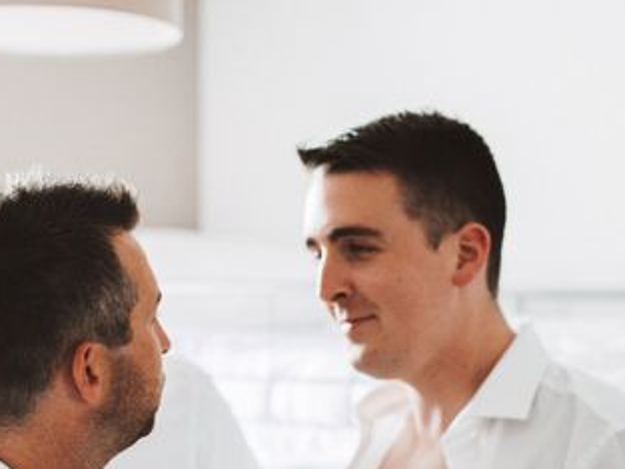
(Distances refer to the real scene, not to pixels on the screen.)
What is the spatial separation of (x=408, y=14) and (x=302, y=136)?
29.6 inches

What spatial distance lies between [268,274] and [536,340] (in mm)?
3574

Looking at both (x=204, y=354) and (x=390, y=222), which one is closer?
(x=390, y=222)

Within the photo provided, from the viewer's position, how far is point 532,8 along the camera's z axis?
4653mm

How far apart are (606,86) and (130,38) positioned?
248 cm

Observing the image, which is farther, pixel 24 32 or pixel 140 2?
pixel 24 32

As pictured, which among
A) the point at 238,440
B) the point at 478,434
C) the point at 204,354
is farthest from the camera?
the point at 204,354

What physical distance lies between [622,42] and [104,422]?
3602mm

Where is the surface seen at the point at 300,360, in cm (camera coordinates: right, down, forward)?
(-3, 35, 340)

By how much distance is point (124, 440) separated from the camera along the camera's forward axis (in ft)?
3.89

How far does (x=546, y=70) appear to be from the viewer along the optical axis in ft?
15.2

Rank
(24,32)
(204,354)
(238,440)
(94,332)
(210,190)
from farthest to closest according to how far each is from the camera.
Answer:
(210,190) → (204,354) → (24,32) → (238,440) → (94,332)

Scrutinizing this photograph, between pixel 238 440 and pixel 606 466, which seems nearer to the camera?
pixel 606 466

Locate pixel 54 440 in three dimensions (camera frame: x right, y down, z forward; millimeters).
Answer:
(-241, 192, 1144)

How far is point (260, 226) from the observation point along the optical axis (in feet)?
18.1

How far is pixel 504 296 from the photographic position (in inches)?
157

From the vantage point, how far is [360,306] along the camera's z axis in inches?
61.1

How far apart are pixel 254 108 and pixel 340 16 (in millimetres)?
612

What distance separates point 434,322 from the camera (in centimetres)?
155

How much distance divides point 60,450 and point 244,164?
177 inches

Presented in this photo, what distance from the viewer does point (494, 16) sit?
4.77 metres

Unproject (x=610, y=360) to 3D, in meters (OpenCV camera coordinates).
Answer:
(0.76, 0.32, 3.18)

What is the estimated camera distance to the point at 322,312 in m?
4.49
